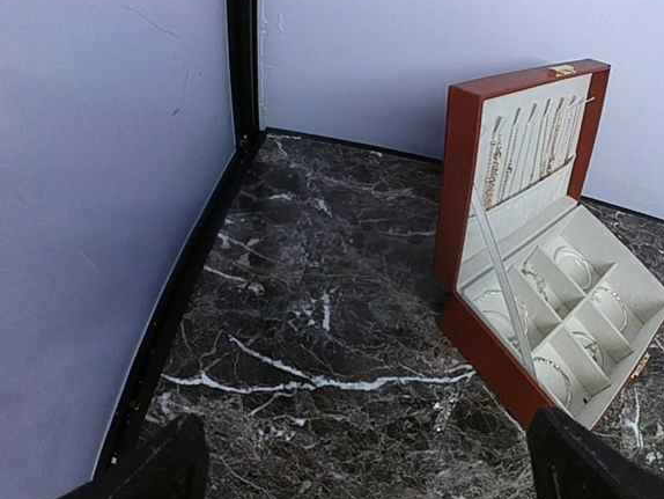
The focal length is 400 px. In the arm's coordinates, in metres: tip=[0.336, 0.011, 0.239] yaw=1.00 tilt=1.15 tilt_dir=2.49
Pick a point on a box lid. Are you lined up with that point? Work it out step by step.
Box lid: at (521, 134)
Where the gripper would land if it went straight down: (322, 491)
Gap right in the image ≈ 0.144 m
Gap up in the image ≈ 0.244 m
Image right, in the arm's axes = (cos(yaw), sin(yaw)) = (cos(1.00), sin(1.00)) = (0.540, 0.841)
Image up, in the arm's axes = (-sin(yaw), cos(yaw)) = (-0.841, 0.540)
Move = gap right × image right + gap up × image up = 0.144 × (0.540, 0.841) + 0.244 × (-0.841, 0.540) = (-0.127, 0.253) m
New position = tip + move = (0.336, 0.011) + (-0.127, 0.253) = (0.209, 0.264) m
Length of the move = √((-0.127)² + 0.253²) = 0.283 m
Lined up (within 0.02 m)? 0.283 ≥ 0.02, so no
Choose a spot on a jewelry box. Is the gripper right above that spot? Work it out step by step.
Jewelry box: at (553, 313)
Where the gripper would land if it went straight down: (322, 491)
Gap right in the image ≈ 0.214 m
Gap up in the image ≈ 0.149 m
Image right, in the arm's axes = (cos(yaw), sin(yaw)) = (cos(1.00), sin(1.00)) = (0.540, 0.841)
Image up, in the arm's axes = (-sin(yaw), cos(yaw)) = (-0.841, 0.540)
Move = gap right × image right + gap up × image up = 0.214 × (0.540, 0.841) + 0.149 × (-0.841, 0.540) = (-0.010, 0.260) m
New position = tip + move = (0.336, 0.011) + (-0.010, 0.260) = (0.326, 0.271) m
Length of the move = √((-0.010)² + 0.260²) = 0.260 m
Lined up (within 0.02 m)? 0.260 ≥ 0.02, so no
